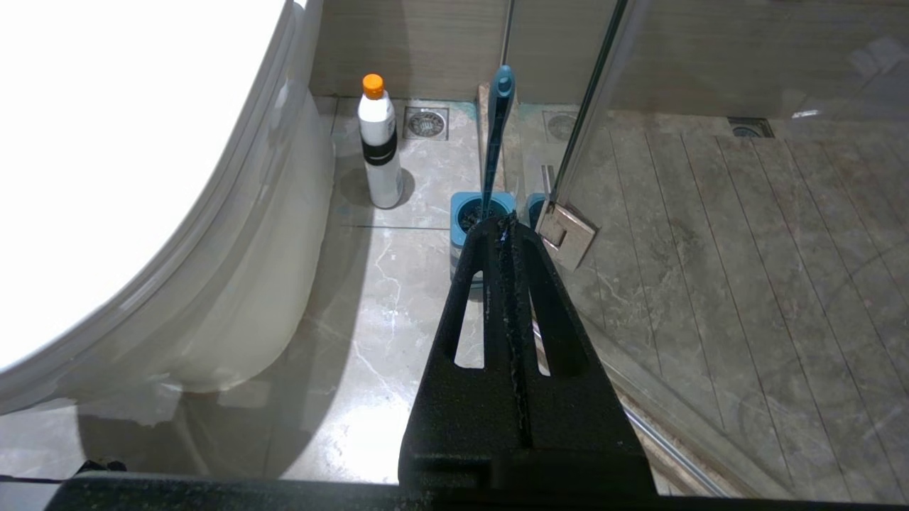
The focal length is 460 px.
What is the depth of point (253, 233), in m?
0.461
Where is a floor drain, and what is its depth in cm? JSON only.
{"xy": [424, 119], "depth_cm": 96.0}
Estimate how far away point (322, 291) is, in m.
0.756
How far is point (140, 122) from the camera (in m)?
0.429
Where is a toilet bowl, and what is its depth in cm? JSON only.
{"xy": [168, 153], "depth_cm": 40.5}
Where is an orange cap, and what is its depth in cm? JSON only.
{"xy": [373, 86], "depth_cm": 65.6}
